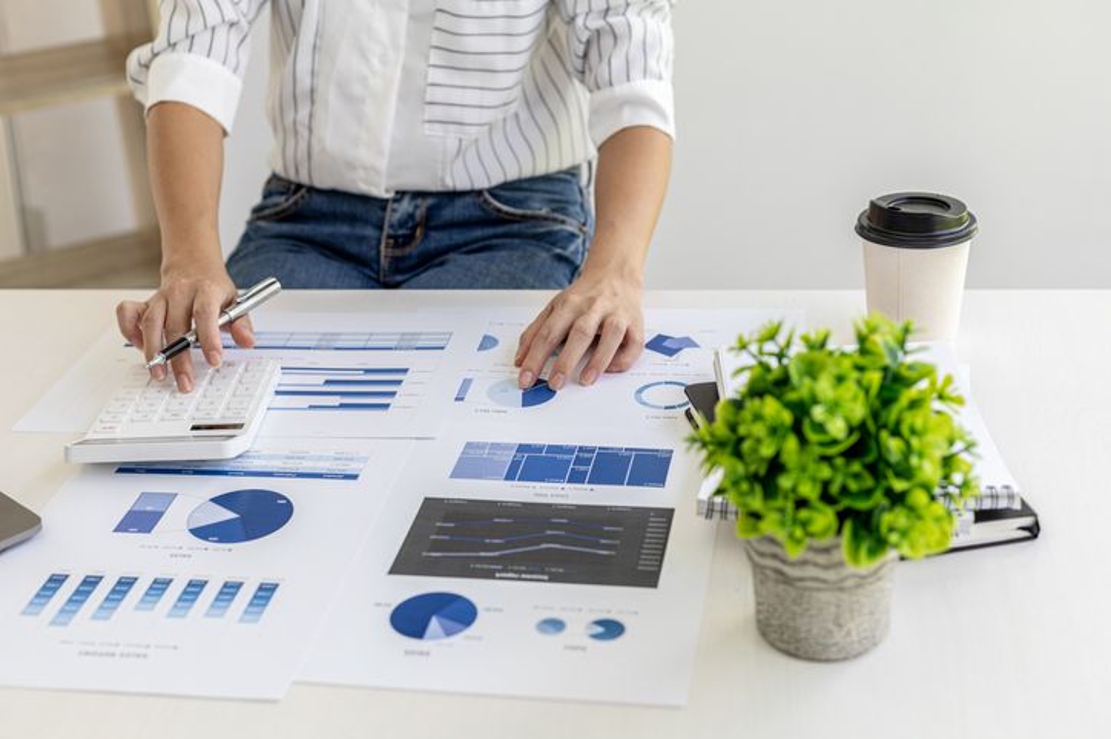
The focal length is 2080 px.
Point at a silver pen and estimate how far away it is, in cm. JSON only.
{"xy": [224, 318], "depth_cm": 158.7}
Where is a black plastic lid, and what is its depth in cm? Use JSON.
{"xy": [916, 221], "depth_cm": 150.1}
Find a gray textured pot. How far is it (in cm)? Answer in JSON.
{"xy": [818, 600], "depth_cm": 118.1}
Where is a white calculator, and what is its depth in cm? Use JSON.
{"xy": [181, 416], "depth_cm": 146.4}
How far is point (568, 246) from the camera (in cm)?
187.7
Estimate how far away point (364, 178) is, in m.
1.856
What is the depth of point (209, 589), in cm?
128.2
